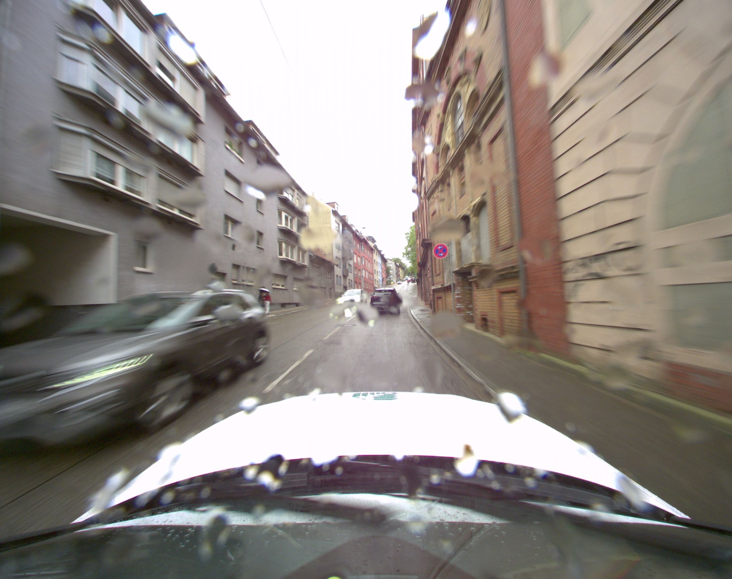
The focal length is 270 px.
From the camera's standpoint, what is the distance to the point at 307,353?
6689 millimetres

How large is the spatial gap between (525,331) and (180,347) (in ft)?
20.5

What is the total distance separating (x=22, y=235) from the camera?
31.4 feet

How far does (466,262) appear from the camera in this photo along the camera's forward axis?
10021 millimetres

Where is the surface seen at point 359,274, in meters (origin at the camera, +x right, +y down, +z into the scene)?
(-2.40, -2.79, 58.08)

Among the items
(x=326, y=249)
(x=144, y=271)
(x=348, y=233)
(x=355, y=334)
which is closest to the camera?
(x=355, y=334)

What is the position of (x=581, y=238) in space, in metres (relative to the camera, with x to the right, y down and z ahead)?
(3.47, -0.80, 4.50)

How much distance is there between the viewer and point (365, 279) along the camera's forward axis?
203 ft

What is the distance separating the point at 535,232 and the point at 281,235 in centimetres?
2187

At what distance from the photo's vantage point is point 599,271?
4183 millimetres

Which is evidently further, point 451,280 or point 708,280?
point 451,280

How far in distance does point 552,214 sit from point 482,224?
12.3 feet

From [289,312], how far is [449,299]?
13297 millimetres

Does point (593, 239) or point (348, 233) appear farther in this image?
point (348, 233)

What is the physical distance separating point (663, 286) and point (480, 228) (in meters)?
5.59

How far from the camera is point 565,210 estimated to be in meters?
4.84

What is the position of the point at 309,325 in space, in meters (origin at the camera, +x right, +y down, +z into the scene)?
(-2.74, 1.65, 12.07)

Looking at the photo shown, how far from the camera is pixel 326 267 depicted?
1426 inches

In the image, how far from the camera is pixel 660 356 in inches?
133

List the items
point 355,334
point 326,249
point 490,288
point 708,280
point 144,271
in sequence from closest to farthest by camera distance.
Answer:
point 708,280
point 490,288
point 355,334
point 144,271
point 326,249

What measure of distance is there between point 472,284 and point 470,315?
2.00 meters

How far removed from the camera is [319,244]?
3970 centimetres

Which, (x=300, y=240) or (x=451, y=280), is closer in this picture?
(x=451, y=280)
